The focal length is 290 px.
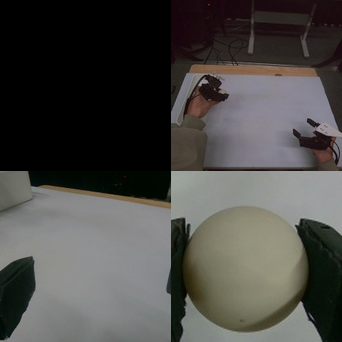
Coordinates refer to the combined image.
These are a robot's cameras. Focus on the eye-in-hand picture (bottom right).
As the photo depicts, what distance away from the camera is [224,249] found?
84 mm

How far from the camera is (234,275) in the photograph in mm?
82

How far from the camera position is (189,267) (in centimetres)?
8.7

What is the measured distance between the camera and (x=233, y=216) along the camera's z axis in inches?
3.60

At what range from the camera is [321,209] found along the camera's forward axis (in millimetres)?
255

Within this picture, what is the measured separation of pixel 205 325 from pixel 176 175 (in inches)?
5.25

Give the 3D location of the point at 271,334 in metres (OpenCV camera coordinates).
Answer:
(0.010, 0.059, 0.227)

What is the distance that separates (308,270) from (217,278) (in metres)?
0.03

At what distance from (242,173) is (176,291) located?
193 mm

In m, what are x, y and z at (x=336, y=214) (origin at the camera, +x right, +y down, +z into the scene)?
(0.067, -0.036, 0.255)

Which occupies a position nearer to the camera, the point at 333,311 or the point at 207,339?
the point at 333,311

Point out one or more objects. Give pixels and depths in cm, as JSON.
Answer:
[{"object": "cream-white ball", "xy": [244, 267], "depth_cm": 8.3}]

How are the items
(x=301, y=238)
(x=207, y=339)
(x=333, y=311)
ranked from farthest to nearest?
(x=207, y=339) > (x=301, y=238) > (x=333, y=311)

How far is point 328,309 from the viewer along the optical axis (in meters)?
0.08

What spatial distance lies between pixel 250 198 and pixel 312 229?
0.16 metres

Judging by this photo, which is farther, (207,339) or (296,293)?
(207,339)

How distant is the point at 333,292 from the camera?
0.08 m

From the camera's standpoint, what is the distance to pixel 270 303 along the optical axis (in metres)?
0.09
